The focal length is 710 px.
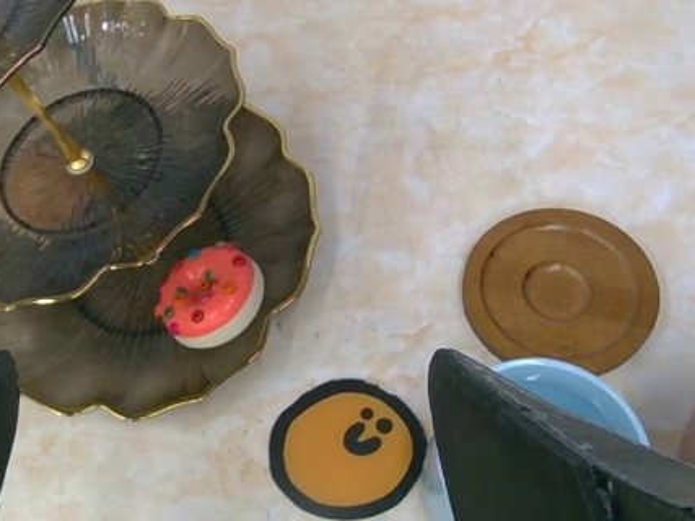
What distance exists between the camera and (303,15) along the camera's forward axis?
579 millimetres

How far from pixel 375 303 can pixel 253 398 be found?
0.323ft

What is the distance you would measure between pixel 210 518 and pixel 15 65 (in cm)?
28.4

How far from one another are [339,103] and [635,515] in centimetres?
47.9

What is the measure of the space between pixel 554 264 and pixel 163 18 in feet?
0.91

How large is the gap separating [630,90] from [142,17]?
33.4 cm

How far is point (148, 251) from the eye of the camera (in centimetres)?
32.2

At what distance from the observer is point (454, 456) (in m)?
0.14

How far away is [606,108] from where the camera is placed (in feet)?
1.68

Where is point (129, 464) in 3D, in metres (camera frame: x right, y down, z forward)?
(-0.136, 0.128, 0.424)

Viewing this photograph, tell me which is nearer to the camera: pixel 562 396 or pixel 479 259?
pixel 562 396

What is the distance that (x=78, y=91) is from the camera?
0.40 m

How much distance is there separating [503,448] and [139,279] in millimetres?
390

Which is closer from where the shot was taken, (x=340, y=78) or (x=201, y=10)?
(x=340, y=78)

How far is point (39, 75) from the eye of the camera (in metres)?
0.40

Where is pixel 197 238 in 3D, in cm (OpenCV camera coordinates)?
(-10.3, -1.5, 47.3)

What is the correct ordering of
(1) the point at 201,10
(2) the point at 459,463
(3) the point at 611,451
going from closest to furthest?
(3) the point at 611,451 → (2) the point at 459,463 → (1) the point at 201,10

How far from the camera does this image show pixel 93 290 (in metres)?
0.47

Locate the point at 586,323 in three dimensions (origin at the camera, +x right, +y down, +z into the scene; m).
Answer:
(0.137, 0.037, 0.436)

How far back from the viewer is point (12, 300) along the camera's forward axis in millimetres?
319

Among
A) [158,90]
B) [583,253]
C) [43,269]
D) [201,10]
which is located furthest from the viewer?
[201,10]

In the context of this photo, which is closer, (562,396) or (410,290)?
(562,396)

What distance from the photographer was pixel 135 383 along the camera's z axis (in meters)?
0.42
